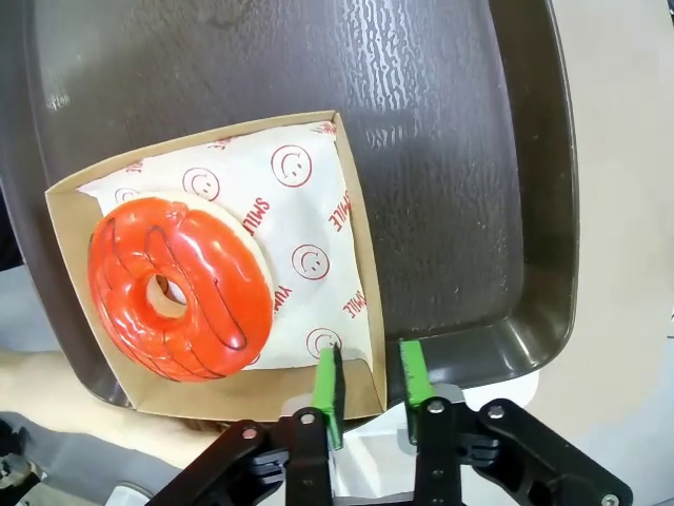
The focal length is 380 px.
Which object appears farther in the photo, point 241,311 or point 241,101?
point 241,101

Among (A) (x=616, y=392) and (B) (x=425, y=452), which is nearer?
(B) (x=425, y=452)

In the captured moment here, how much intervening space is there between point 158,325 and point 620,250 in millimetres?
477

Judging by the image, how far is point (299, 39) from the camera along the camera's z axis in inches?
6.67

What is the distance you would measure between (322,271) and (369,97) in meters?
0.09

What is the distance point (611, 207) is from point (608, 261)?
68mm

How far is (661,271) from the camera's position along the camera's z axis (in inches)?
14.79

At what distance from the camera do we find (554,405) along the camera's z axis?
46.3cm

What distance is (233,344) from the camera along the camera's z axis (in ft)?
0.50

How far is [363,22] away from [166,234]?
0.14 meters

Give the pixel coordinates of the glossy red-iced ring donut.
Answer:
(174, 286)

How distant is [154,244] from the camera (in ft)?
0.46

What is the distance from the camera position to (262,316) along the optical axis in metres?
0.15

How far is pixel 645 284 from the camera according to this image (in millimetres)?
385

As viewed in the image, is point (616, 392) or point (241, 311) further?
point (616, 392)

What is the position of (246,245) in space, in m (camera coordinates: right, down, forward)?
(-0.034, -0.005, 0.145)

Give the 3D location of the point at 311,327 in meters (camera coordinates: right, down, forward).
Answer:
(-0.011, 0.032, 0.173)

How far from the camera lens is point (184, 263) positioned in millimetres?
139
